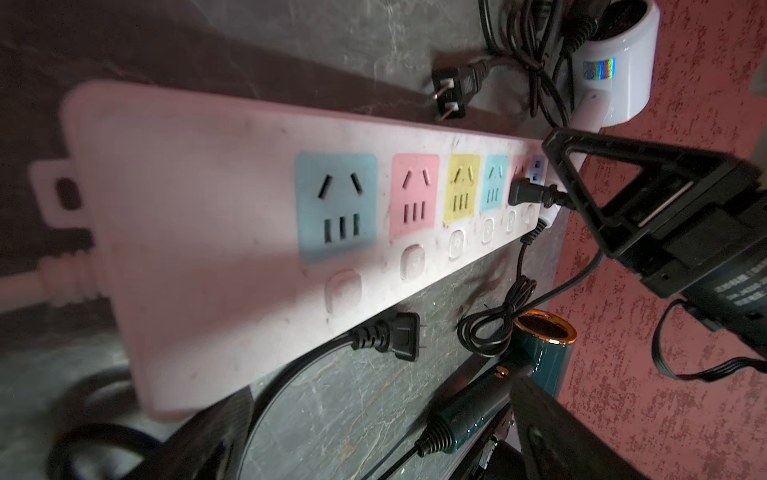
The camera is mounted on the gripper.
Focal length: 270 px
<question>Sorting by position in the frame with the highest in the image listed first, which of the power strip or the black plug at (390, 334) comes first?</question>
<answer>The power strip</answer>
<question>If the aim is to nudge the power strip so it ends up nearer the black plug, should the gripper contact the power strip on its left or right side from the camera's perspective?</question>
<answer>Left</answer>
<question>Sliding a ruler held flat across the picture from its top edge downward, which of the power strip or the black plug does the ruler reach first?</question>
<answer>The power strip</answer>
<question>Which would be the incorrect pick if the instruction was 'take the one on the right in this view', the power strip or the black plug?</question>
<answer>The power strip</answer>
